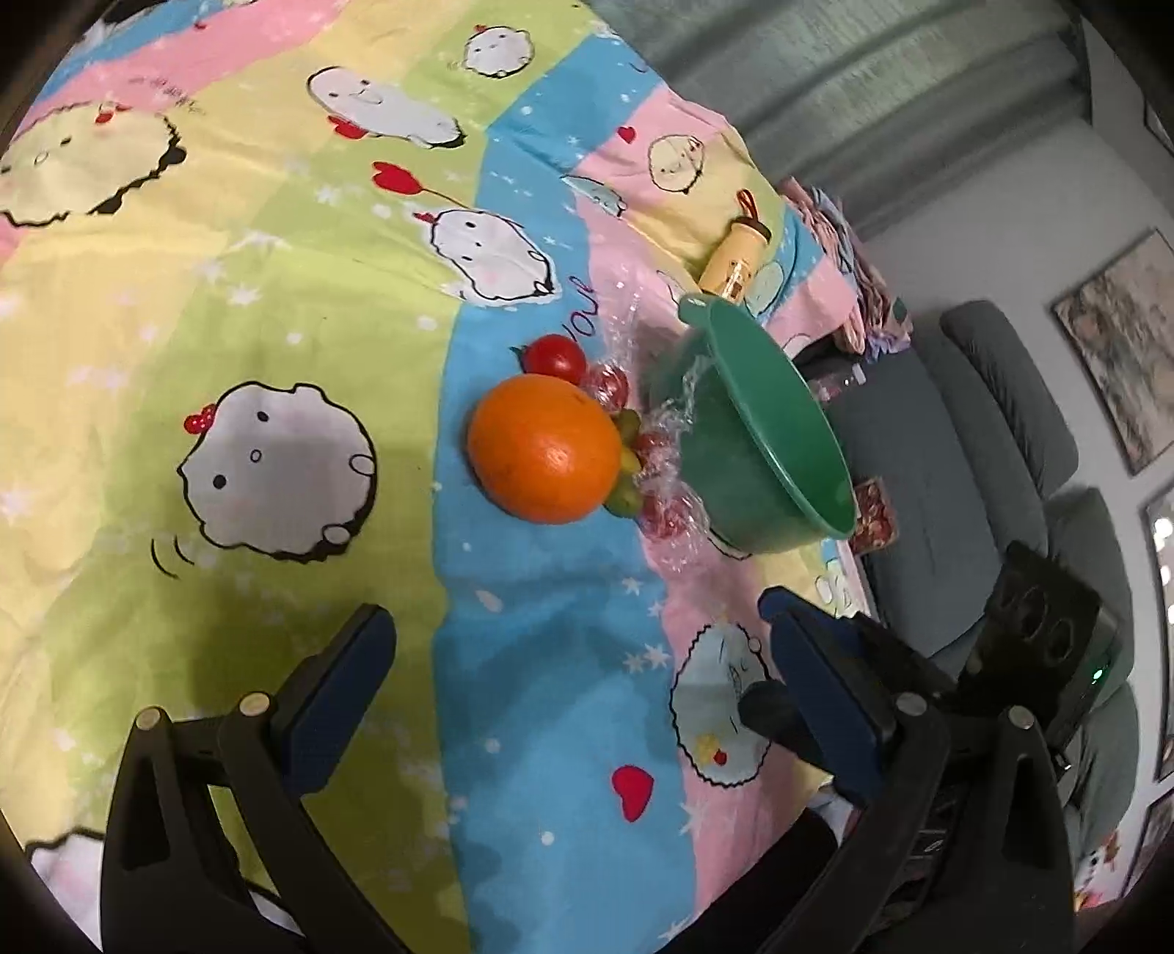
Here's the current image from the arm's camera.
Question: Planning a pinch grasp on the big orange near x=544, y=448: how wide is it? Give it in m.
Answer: 0.062

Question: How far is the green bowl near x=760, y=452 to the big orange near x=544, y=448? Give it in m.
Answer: 0.138

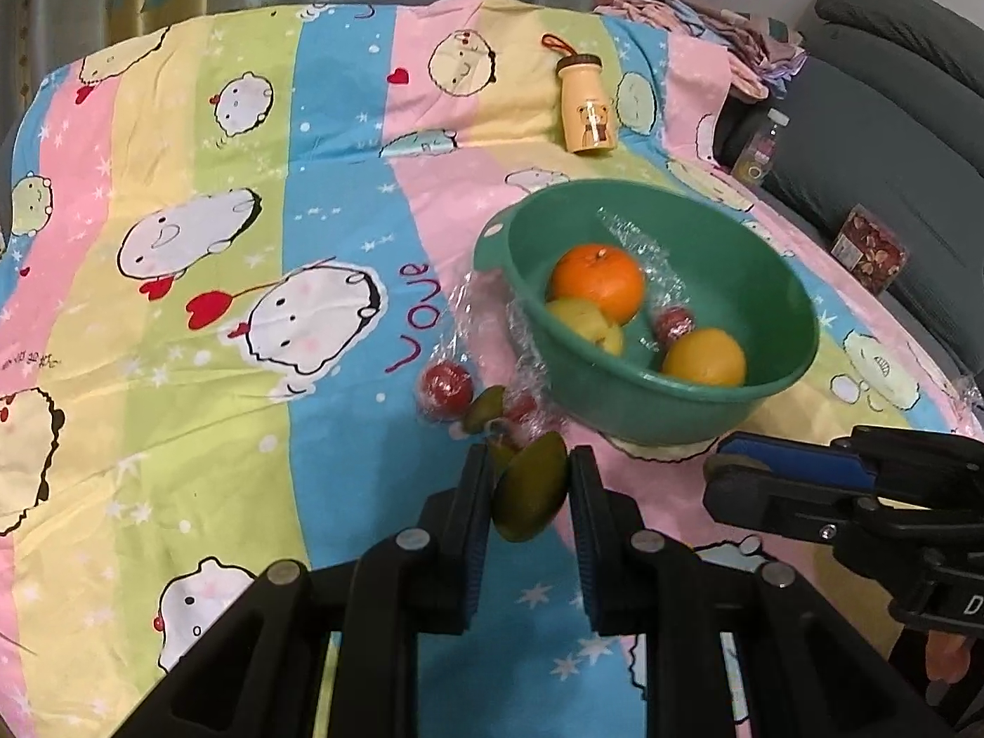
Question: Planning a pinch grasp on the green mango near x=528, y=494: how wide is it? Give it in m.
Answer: 0.018

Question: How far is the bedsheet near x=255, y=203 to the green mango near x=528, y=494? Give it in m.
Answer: 0.414

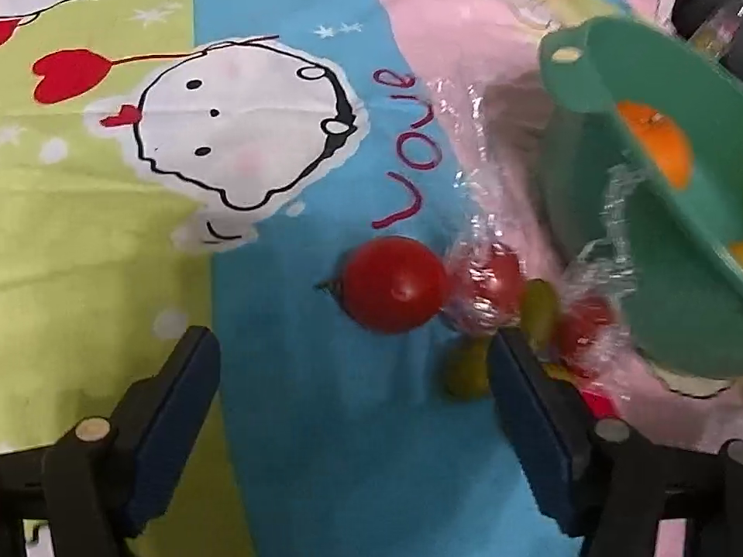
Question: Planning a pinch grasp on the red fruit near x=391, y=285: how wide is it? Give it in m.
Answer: 0.034

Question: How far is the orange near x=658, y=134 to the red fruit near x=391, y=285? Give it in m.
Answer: 0.166

